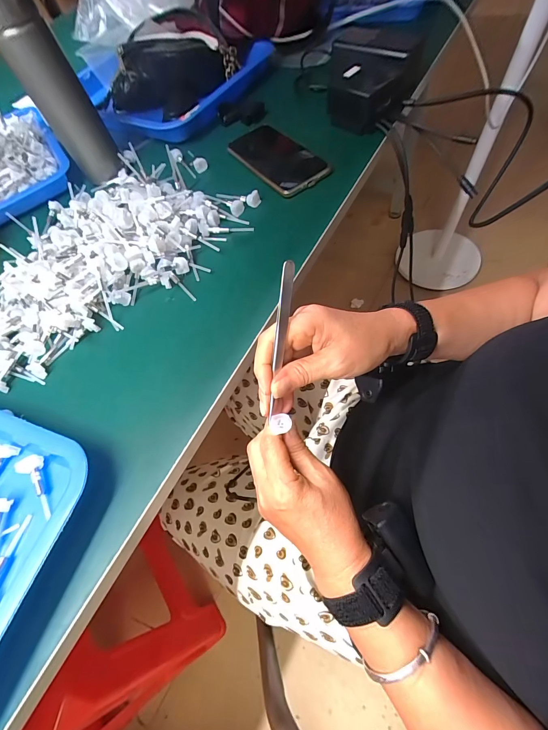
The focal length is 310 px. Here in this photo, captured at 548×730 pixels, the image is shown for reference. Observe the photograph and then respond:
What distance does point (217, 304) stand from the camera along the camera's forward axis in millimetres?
348

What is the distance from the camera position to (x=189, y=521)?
0.484 m

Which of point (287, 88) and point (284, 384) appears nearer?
point (284, 384)

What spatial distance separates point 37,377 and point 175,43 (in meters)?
0.501

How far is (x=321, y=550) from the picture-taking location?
23.9 centimetres

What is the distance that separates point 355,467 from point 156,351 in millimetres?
264

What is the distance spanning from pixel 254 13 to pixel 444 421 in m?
0.670

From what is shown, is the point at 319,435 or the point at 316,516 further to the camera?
the point at 319,435

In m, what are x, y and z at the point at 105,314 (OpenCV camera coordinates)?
(-0.190, -0.057, 0.354)

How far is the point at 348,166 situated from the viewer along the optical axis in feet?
1.373

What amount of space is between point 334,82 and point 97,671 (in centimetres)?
91.3

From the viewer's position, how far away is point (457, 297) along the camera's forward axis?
0.320 m

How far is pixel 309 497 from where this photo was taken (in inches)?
9.53

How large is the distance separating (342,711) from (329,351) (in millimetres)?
948

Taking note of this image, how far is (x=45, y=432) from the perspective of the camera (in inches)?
10.53

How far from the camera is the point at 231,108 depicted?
476 mm

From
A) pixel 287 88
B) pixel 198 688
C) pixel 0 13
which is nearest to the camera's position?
pixel 0 13

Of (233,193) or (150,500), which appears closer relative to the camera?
(150,500)

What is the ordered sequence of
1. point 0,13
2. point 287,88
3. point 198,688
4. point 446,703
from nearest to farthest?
point 446,703 < point 0,13 < point 287,88 < point 198,688

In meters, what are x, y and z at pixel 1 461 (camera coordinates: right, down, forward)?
(-0.249, 0.088, 0.286)

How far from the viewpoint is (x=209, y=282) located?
35.9 centimetres

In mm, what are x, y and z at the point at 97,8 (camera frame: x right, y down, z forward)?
(-389, -786, 691)

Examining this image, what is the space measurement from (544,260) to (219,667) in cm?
165.3
